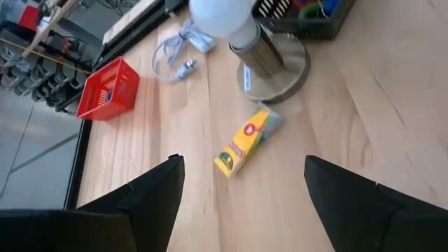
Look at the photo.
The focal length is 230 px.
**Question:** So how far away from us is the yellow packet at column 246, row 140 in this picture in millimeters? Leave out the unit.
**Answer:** 272

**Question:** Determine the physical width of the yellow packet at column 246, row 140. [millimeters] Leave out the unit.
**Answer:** 31

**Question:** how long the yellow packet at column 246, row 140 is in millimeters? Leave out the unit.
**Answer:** 95

